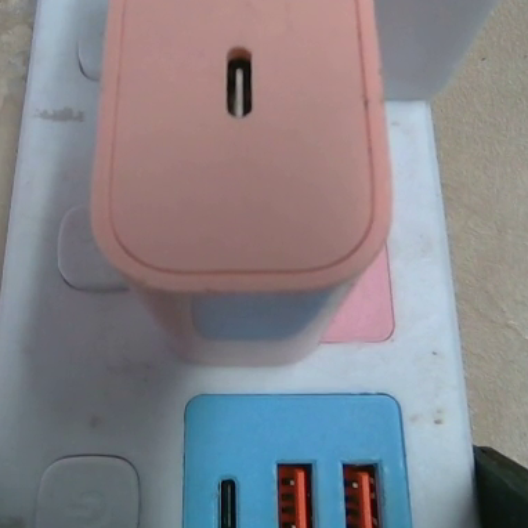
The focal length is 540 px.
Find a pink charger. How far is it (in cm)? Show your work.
Location: (241, 180)
Endpoints: (96, 161), (389, 161)
Span in pixels = 389 - 96 = 293 px
Physical span: about 2.7 cm
Depth = focal length * physical span / span in pixels = 540 * 2.7 / 293 = 5.0 cm
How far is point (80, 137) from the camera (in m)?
0.098
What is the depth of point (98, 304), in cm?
8.9
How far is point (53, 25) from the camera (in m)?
0.106
